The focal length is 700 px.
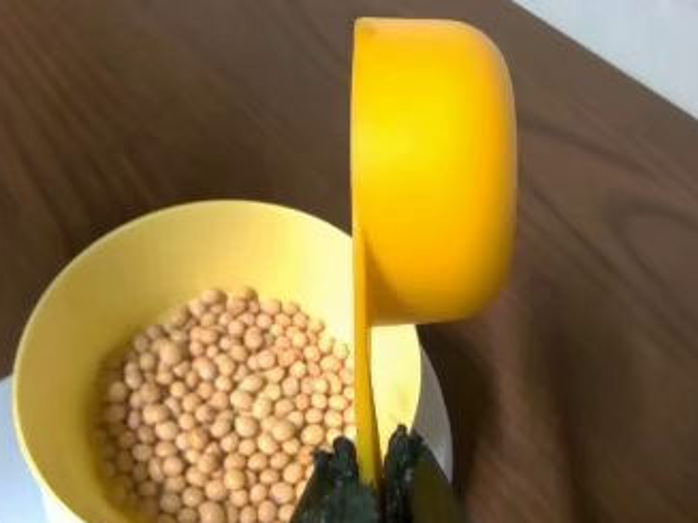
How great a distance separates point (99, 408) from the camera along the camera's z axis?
9.06 inches

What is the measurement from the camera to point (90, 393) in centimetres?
22.9

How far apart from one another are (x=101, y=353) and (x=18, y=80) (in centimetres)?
22.6

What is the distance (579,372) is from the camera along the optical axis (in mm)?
309

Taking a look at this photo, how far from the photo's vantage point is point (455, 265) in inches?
4.70

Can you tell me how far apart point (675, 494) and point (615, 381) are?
0.052 metres

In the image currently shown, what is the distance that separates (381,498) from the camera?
0.079 meters

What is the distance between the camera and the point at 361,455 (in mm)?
87

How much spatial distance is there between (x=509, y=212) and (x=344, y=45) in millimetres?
336

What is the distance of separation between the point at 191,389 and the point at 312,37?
0.270 metres

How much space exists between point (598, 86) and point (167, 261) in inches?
12.08

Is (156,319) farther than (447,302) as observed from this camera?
Yes

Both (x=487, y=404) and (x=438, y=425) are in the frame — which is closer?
(x=438, y=425)

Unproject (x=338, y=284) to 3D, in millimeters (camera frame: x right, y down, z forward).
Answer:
(-4, 8, 243)

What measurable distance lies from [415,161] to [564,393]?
0.217m

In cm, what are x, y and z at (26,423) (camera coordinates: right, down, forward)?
(-8.9, 4.5, 19.2)

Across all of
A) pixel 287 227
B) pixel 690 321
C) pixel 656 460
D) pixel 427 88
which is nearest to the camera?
pixel 427 88

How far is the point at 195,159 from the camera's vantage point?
0.365 metres

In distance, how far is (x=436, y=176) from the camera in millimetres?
116

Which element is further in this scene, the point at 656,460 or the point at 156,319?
the point at 656,460

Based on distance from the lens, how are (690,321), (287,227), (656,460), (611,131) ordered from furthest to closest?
(611,131), (690,321), (656,460), (287,227)

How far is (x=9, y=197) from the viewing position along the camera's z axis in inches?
13.33

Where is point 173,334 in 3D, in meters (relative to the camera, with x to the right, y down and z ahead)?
(-0.063, 0.026, 0.250)
